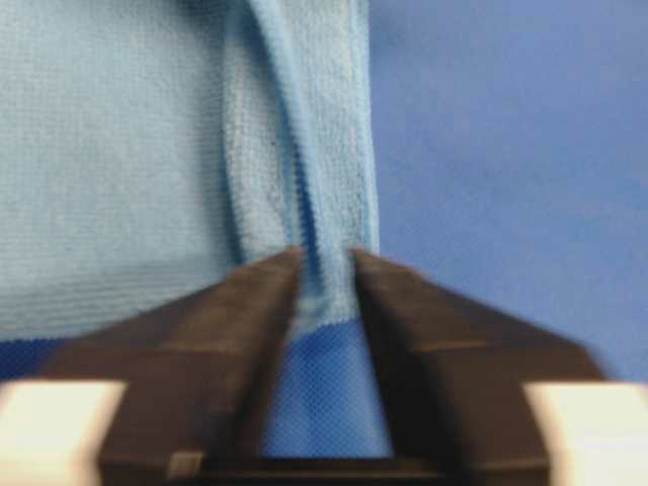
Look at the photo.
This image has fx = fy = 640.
The estimated depth of the surface at (583,32) from the camera is 0.22 m.
The photo places the surface at (574,254) at a depth of 0.20 m.
Between the surface at (347,396) and the surface at (295,321), the distance is 0.03 m.
